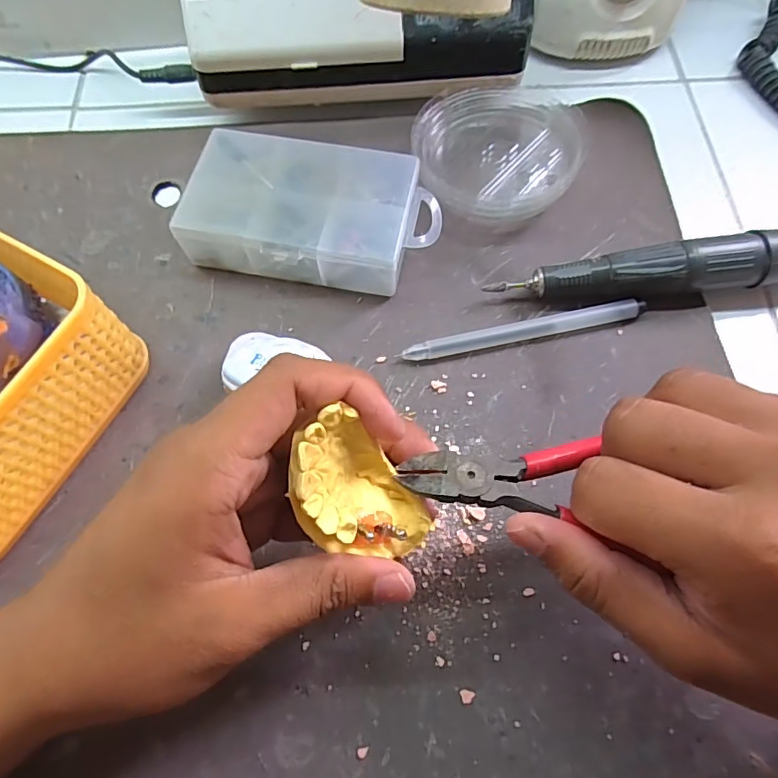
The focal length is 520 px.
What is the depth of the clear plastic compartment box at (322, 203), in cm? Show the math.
Edges: (181, 194), (440, 231)
True size across the line of sight ≈ 14.1 cm
Size in pixels = √((440 − 181)² + (231 − 194)²) = 262 px
Distance from the camera = focal length × true size / size in pixels = 520 × 14.1 / 262 = 28.0 cm
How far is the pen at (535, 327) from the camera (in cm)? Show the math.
Edges: (399, 356), (643, 307)
True size across the line of sight ≈ 12.8 cm
Size in pixels = √((643 − 399)² + (356 − 307)²) = 249 px
Distance from the camera = focal length × true size / size in pixels = 520 × 12.8 / 249 = 26.7 cm
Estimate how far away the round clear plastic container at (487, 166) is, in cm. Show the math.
Edges: (411, 151), (584, 151)
True size across the line of sight ≈ 10.0 cm
Size in pixels = 584 − 411 = 173 px
Distance from the camera = focal length × true size / size in pixels = 520 × 10.0 / 173 = 30.1 cm
